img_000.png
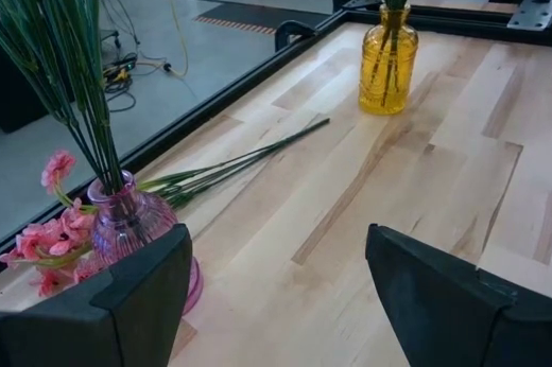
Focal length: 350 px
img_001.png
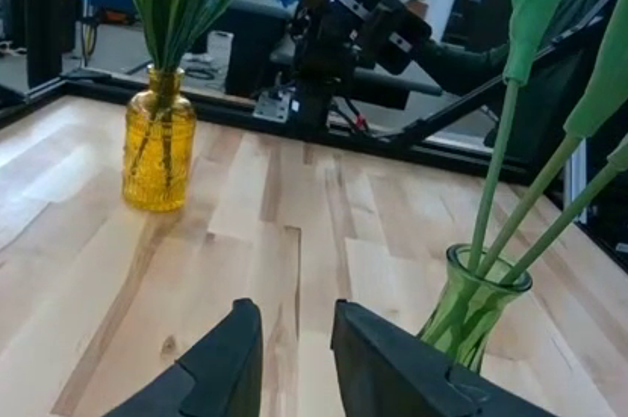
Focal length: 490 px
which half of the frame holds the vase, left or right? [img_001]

Left.

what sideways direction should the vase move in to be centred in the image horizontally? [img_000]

Left.

